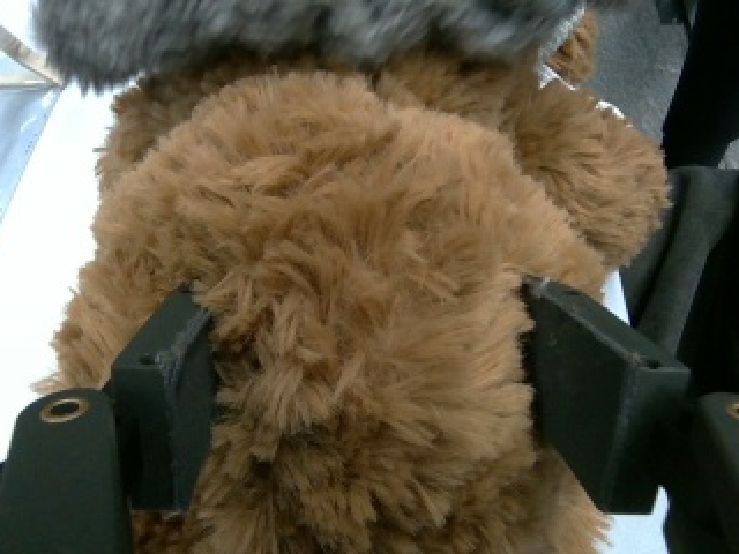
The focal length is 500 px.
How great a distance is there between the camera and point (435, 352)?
3.13 inches

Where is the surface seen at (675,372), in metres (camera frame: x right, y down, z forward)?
(0.038, 0.012, 0.065)

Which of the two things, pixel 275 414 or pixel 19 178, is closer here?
pixel 275 414

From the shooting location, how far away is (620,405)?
6.8 centimetres

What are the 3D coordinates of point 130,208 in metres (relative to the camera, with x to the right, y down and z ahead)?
(-0.044, -0.013, 0.090)

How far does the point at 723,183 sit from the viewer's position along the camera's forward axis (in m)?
0.359

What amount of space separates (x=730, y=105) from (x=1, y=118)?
1.784ft

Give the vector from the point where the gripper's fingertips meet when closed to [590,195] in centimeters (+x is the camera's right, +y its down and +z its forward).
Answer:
(5.0, -2.6, 0.6)

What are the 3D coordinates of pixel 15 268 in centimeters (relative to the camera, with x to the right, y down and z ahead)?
(-16.8, -0.4, 22.4)

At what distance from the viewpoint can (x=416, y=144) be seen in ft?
0.308

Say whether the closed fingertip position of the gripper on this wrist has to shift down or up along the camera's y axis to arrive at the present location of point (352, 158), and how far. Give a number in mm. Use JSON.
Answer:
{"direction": "up", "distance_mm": 29}

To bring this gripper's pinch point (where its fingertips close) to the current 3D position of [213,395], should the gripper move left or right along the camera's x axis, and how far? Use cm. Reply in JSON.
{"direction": "left", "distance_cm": 2.5}

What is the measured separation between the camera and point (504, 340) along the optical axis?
0.084m

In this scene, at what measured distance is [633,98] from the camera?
1.130 m

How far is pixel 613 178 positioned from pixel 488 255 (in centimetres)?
5.6

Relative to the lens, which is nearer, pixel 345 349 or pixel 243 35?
pixel 345 349

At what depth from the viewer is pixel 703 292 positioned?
31.2 centimetres

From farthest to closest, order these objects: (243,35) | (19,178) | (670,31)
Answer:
(670,31), (19,178), (243,35)

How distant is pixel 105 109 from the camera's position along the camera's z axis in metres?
0.267

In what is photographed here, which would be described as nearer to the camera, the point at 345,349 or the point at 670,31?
the point at 345,349

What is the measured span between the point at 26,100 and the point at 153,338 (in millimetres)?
286

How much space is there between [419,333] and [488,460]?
2.2 centimetres

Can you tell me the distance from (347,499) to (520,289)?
0.046 m

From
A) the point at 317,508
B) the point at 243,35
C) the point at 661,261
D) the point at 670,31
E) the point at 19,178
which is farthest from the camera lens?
the point at 670,31

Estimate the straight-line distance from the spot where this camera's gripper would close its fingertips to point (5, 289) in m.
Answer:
0.199

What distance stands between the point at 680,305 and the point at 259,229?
304 mm

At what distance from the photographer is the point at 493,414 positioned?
80 mm
